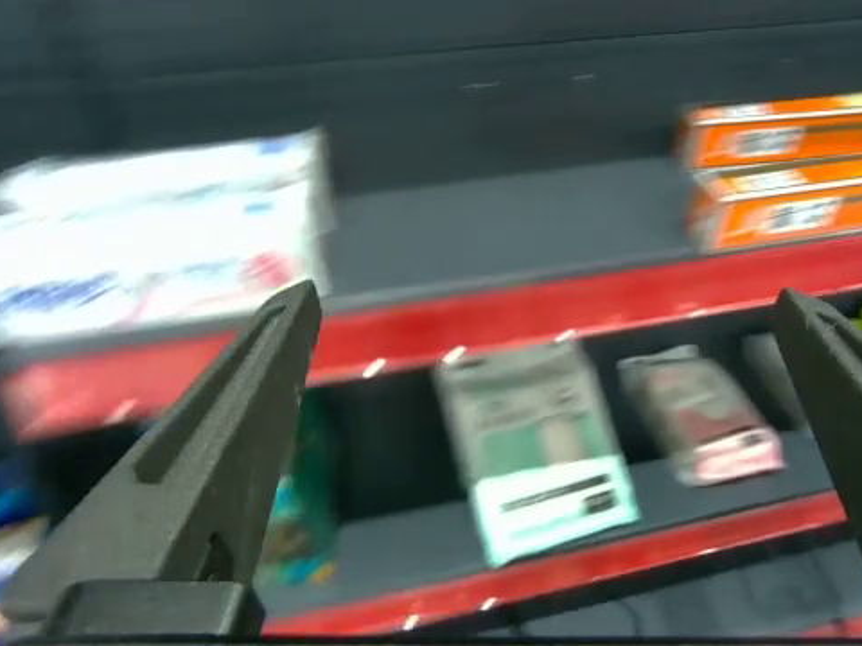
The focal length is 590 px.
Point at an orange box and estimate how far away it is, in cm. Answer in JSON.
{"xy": [796, 200], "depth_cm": 39.0}
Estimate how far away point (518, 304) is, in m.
0.387
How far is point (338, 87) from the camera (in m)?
0.555
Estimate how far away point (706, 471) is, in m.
0.710
